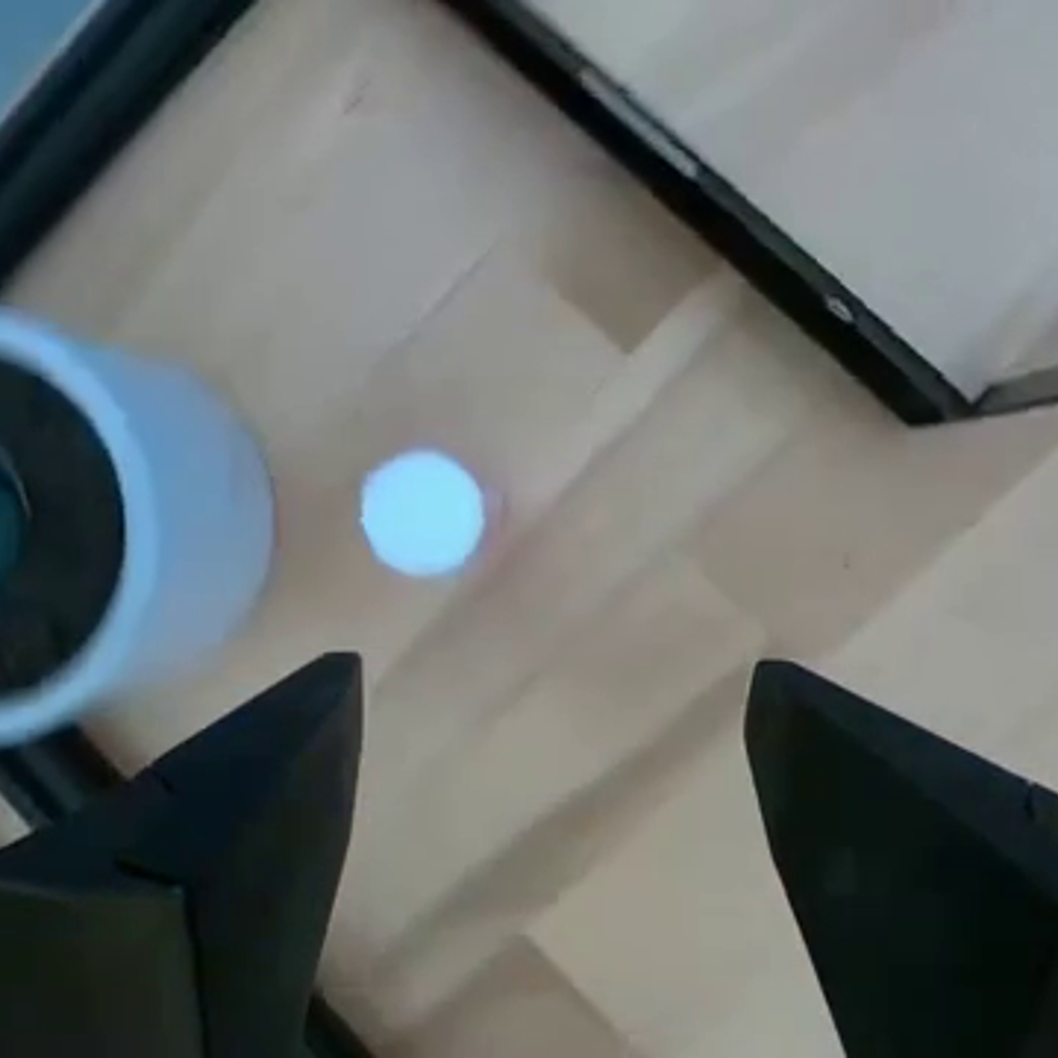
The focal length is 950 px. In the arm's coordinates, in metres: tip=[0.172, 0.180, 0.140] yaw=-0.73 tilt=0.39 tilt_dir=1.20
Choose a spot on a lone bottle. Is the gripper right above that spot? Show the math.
Lone bottle: at (418, 506)
Spot straight below the gripper: (592, 615)
Gap right in the image ≈ -0.036 m
Gap up in the image ≈ 0.028 m
Image right, in the arm's axes = (cos(yaw), sin(yaw)) = (cos(-0.73), sin(-0.73)) = (0.745, -0.667)
Image up, in the arm's axes = (-sin(yaw), cos(yaw)) = (0.667, 0.745)
Move = gap right × image right + gap up × image up = -0.036 × (0.745, -0.667) + 0.028 × (0.667, 0.745) = (-0.008, 0.045) m
Goal = tip + move = (0.172, 0.180) + (-0.008, 0.045) = (0.164, 0.225) m
Length of the move = √((-0.008)² + 0.045²) = 0.046 m
Lined up (within 0.02 m)? 0.046 ≥ 0.02, so no
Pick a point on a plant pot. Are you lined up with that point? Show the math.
Plant pot: at (127, 530)
Spot straight below the gripper: (592, 615)
Gap right in the image ≈ -0.099 m
Gap up in the image ≈ 0.023 m
Image right, in the arm's axes = (cos(yaw), sin(yaw)) = (cos(-0.73), sin(-0.73)) = (0.745, -0.667)
Image up, in the arm's axes = (-sin(yaw), cos(yaw)) = (0.667, 0.745)
Move = gap right × image right + gap up × image up = -0.099 × (0.745, -0.667) + 0.023 × (0.667, 0.745) = (-0.058, 0.083) m
Goal = tip + move = (0.172, 0.180) + (-0.058, 0.083) = (0.114, 0.263) m
Length of the move = √((-0.058)² + 0.083²) = 0.101 m
Lined up (within 0.02 m)? 0.101 ≥ 0.02, so no
